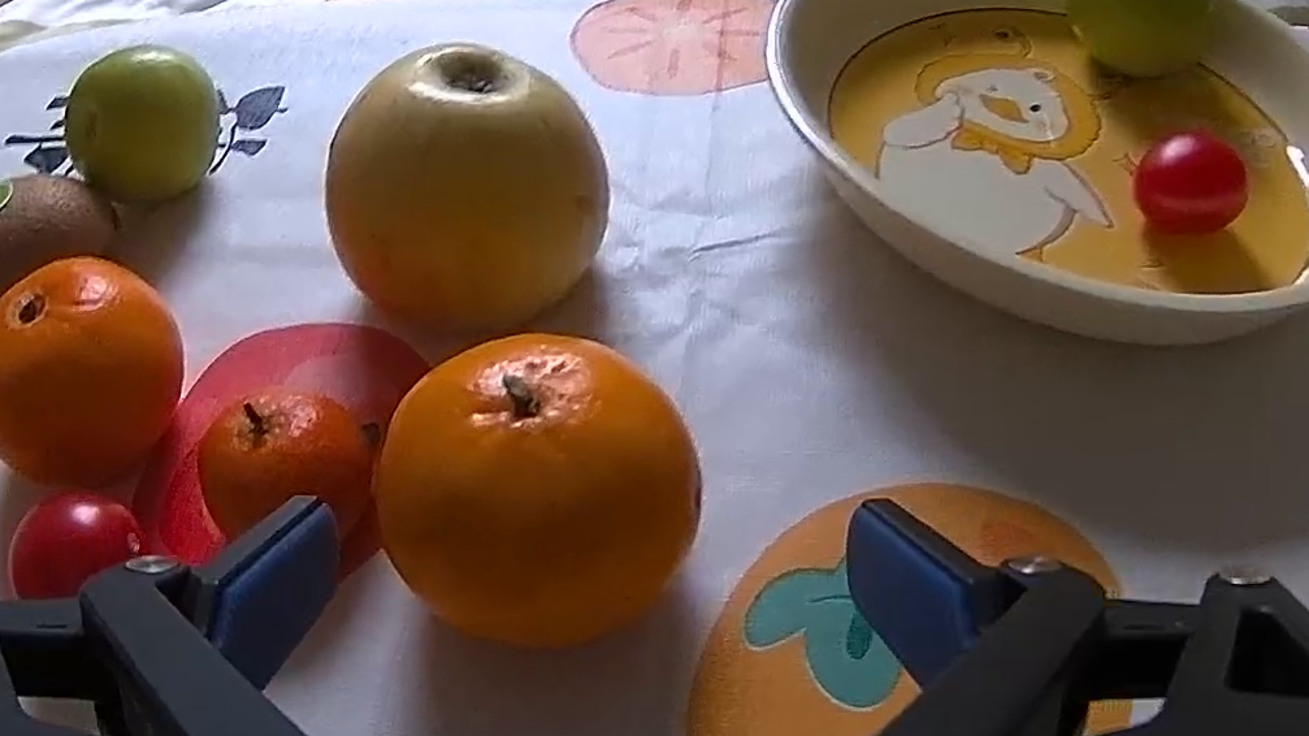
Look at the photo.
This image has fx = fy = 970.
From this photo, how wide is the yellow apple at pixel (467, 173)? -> approximately 6.7 cm
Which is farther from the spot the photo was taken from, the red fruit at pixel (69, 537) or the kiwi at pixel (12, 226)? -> the kiwi
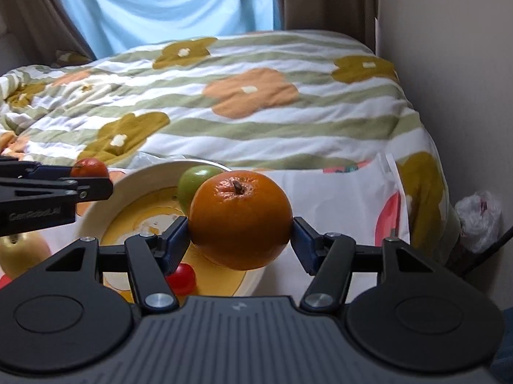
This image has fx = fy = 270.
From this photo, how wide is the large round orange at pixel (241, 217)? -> approximately 4.8 cm
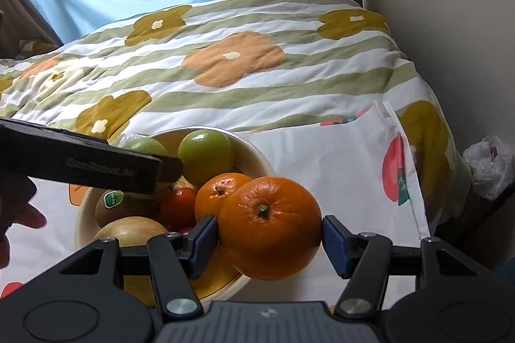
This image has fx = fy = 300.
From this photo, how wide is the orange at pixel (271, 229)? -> approximately 4.6 cm
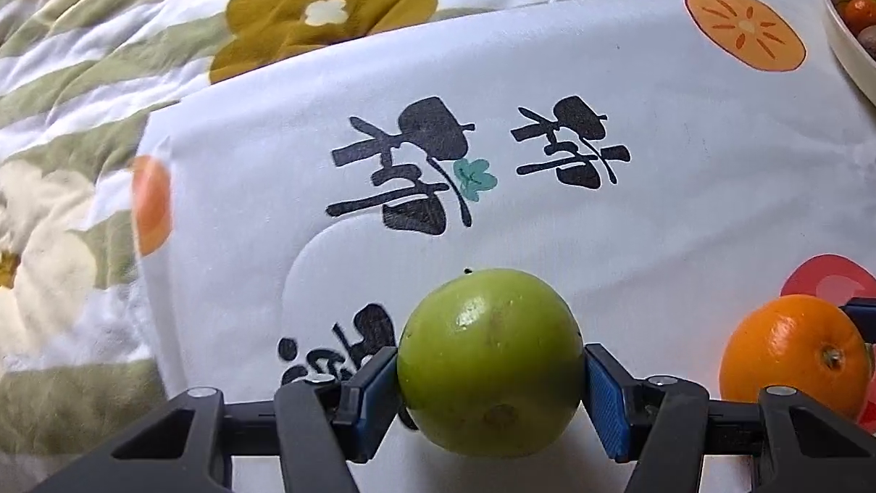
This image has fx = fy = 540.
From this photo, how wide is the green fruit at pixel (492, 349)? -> approximately 4.5 cm
